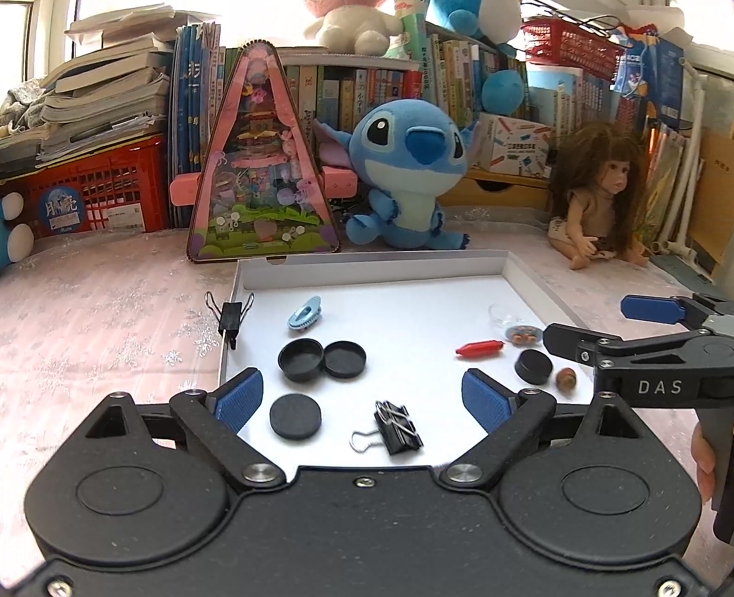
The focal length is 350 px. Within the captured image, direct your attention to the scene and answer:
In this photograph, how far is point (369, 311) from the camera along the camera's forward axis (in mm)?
320

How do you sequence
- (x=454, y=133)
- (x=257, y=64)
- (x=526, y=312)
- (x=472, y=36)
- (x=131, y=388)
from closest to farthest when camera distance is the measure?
(x=131, y=388) → (x=257, y=64) → (x=526, y=312) → (x=454, y=133) → (x=472, y=36)

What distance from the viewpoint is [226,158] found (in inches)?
13.03

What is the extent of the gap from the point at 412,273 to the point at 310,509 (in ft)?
1.076

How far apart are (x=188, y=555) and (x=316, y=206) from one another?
1.224ft

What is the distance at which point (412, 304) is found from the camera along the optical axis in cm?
33.5

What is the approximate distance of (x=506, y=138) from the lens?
19.20 inches

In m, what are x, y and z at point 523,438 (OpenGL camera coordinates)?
(0.037, -0.033, -0.071)

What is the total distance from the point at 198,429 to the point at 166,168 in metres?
0.462

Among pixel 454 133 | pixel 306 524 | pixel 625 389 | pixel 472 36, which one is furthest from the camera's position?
pixel 472 36

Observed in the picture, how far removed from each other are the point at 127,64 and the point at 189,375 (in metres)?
0.389

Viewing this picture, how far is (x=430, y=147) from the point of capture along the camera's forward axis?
357mm

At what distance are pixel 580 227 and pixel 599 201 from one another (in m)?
0.065

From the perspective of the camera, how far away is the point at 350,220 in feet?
1.292

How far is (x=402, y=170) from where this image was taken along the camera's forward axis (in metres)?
0.373

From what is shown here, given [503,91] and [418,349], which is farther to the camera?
[503,91]

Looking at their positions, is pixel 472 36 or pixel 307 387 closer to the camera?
pixel 307 387

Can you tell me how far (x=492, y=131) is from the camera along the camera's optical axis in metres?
0.483

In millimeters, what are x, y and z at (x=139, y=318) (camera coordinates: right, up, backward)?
(-215, -21, -277)

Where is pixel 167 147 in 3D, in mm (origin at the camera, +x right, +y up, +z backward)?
(-278, 207, -390)

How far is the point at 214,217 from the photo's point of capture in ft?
1.188

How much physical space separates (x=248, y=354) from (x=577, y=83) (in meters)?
0.674

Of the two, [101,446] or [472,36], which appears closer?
[101,446]
